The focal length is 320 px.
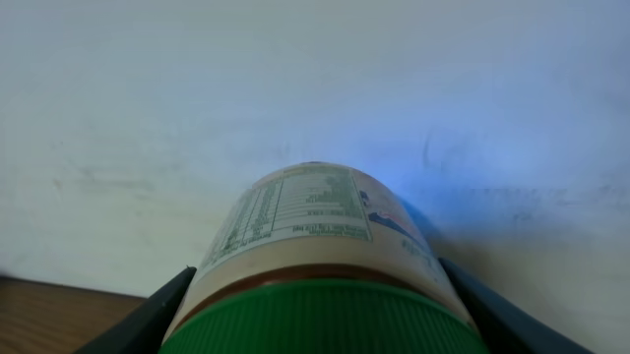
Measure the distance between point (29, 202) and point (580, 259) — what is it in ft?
1.147

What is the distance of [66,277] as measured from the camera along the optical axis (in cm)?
31.2

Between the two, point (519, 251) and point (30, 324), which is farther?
point (30, 324)

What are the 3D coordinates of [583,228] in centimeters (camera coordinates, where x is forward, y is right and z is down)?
(14.0, 12.0, 2.3)

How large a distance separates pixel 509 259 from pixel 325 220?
132 millimetres

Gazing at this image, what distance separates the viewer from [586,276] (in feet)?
0.514

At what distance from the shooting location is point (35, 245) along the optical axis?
27.9 centimetres

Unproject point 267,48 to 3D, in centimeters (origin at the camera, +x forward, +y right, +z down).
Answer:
(12.4, -1.7, -4.9)

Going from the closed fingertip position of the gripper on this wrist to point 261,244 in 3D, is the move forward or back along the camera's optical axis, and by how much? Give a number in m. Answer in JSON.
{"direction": "back", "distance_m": 0.022}

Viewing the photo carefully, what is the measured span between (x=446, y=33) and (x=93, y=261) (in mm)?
311

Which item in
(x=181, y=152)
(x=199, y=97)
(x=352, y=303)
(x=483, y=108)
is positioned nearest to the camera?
(x=352, y=303)

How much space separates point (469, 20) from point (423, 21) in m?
0.014

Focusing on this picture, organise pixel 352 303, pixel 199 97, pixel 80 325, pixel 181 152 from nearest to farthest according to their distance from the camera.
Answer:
pixel 352 303 < pixel 199 97 < pixel 181 152 < pixel 80 325

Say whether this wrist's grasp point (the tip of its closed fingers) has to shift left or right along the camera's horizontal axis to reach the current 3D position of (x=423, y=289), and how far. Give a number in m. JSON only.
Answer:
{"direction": "right", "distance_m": 0.023}

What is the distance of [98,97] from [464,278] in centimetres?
17.7

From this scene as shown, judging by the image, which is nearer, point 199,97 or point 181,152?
point 199,97

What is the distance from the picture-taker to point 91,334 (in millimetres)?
281

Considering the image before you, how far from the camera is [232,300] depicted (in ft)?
0.203

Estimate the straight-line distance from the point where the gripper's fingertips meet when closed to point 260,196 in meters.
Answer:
0.033

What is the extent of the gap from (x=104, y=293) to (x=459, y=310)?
35.5 centimetres

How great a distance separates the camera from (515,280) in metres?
0.170

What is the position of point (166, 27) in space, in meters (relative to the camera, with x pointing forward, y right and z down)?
(0.128, -0.059, -0.060)

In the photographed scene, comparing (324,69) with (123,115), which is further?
(123,115)

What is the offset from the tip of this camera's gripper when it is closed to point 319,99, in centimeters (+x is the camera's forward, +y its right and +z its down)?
(3.6, 0.3, -6.6)

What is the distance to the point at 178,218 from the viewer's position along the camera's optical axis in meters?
0.203

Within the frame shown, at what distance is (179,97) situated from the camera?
0.147 meters

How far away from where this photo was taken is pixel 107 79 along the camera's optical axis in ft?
0.493
